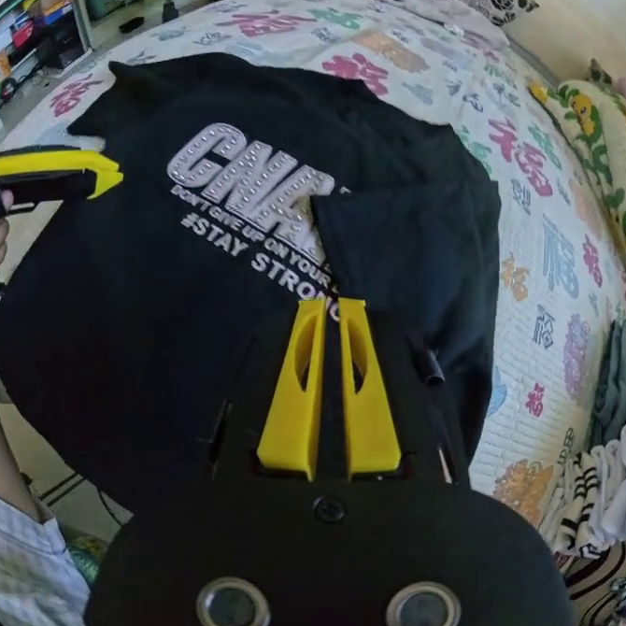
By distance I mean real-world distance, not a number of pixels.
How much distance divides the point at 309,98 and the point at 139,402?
0.407 meters

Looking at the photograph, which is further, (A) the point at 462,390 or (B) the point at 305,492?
(A) the point at 462,390

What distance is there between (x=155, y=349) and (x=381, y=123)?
385mm

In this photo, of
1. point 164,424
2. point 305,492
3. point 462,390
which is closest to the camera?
point 305,492

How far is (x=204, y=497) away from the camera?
0.047 meters

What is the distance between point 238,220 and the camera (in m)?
0.244

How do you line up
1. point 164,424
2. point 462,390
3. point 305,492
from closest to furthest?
1. point 305,492
2. point 164,424
3. point 462,390

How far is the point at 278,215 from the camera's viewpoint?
25.4 cm

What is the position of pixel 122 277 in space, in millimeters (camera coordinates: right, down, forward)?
(-185, -34, 218)

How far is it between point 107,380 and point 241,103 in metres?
0.351

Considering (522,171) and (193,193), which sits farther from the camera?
(522,171)

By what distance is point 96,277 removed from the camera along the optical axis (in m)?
0.212

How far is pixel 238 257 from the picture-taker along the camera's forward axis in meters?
0.239

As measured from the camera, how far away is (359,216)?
0.264m

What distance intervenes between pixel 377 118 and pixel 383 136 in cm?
4.0

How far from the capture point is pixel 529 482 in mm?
248

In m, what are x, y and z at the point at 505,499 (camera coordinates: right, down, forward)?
(0.251, 0.250, 0.237)

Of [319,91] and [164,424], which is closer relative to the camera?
[164,424]

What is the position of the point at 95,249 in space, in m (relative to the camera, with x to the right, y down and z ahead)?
(-0.227, -0.064, 0.217)

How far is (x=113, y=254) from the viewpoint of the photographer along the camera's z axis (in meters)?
0.219

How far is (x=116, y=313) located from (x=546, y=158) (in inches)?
33.18

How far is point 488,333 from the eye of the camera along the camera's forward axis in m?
0.269

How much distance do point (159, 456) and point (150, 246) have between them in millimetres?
197
